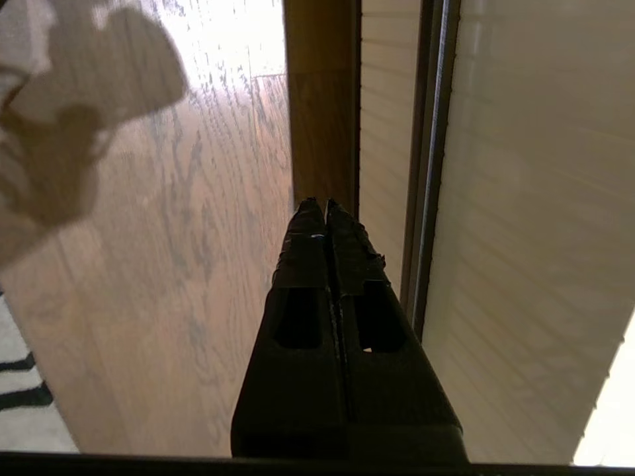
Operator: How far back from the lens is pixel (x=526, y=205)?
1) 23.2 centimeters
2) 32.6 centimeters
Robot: 1) 23.2 centimeters
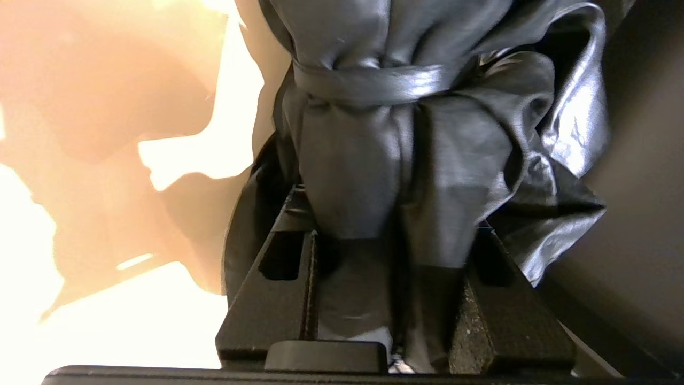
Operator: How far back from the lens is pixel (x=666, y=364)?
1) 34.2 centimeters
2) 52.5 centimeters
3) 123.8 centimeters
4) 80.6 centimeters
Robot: 1) 34.2 centimeters
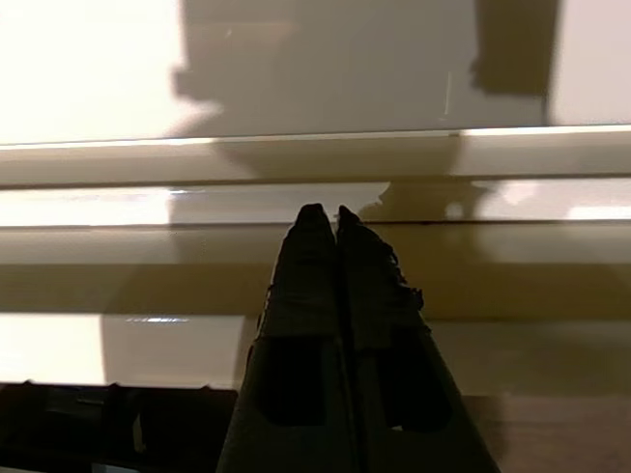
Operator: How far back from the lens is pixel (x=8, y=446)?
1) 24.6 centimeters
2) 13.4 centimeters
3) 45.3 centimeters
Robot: 3) 45.3 centimeters
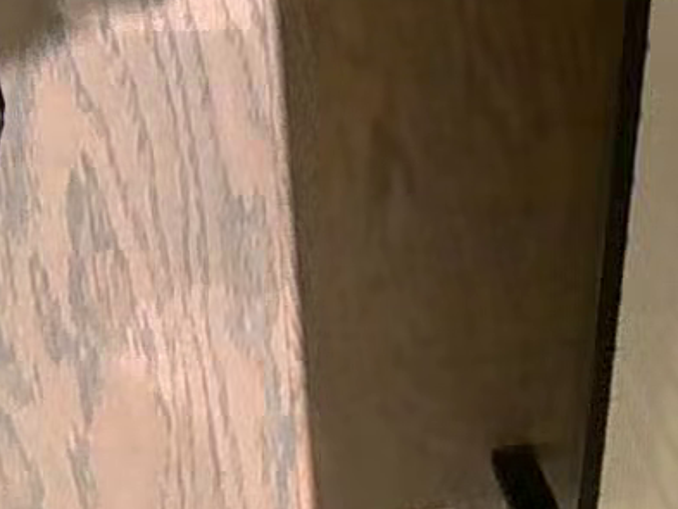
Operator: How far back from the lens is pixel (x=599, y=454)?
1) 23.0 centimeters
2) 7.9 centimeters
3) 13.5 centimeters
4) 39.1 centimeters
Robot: 4) 39.1 centimeters
